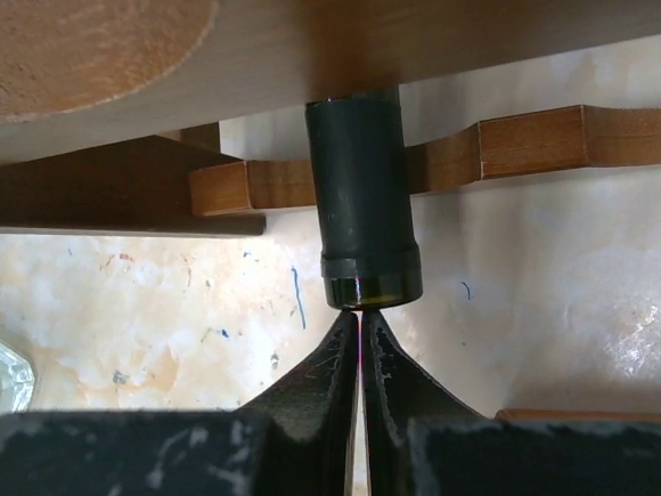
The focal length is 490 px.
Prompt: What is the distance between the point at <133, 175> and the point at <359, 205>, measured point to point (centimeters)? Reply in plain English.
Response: Around 6.3cm.

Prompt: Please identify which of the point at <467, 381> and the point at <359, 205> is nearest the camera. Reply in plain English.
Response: the point at <359, 205>

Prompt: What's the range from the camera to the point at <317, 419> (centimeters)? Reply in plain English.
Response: Roughly 6.8cm.

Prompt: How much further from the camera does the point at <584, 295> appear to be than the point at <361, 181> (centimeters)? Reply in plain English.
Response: Roughly 2.1cm.

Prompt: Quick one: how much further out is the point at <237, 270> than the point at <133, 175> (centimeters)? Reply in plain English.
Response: 6.8cm farther.

